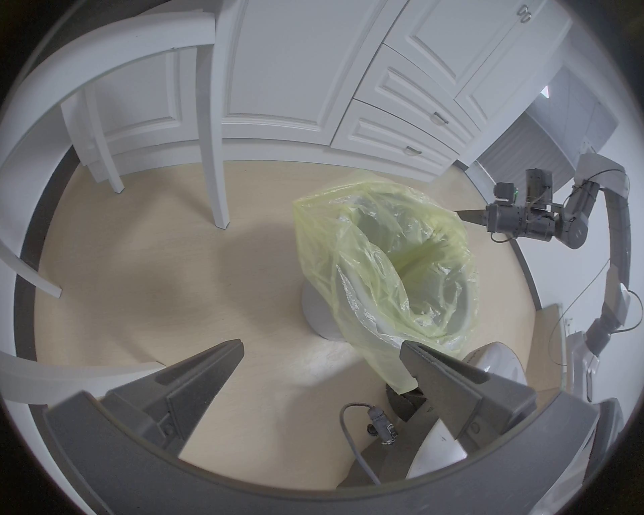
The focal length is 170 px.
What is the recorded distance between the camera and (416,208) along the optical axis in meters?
0.230

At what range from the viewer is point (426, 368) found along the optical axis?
2.52 inches

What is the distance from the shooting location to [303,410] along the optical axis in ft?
0.867

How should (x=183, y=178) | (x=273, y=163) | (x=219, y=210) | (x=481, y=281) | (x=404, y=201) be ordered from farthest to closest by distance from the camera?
(x=481, y=281), (x=273, y=163), (x=183, y=178), (x=219, y=210), (x=404, y=201)

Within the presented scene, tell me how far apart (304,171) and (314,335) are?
50.9 centimetres

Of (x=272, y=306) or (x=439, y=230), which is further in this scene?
(x=272, y=306)

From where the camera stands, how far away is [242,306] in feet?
1.036

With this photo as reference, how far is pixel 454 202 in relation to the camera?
3.383 ft

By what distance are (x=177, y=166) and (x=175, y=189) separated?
0.103 meters

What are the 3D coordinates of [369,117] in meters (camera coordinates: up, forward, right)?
(0.457, 0.456, 0.153)

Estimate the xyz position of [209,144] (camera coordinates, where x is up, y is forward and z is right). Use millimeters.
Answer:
(161, 191, -158)

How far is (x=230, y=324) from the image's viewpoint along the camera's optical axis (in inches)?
11.56

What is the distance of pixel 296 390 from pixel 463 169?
2957mm

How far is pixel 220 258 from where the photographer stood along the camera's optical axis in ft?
1.113

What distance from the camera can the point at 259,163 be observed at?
50.4 cm

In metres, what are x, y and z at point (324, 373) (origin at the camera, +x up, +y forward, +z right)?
(-0.230, 0.312, 0.006)

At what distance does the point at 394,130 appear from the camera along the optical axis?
52.4 cm

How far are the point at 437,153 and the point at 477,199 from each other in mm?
1412

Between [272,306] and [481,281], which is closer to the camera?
[272,306]

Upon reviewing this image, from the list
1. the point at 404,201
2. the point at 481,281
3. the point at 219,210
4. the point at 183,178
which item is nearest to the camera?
the point at 404,201

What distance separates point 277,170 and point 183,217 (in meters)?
0.316

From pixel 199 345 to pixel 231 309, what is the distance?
92 mm

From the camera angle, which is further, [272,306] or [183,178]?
[183,178]
